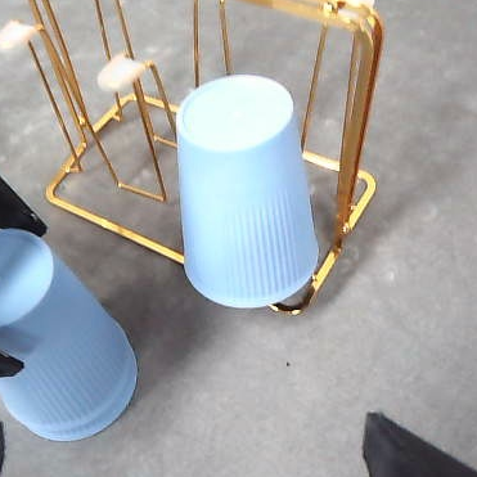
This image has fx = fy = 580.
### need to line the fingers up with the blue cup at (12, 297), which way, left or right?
left

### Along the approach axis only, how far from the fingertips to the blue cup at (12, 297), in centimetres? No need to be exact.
14 centimetres

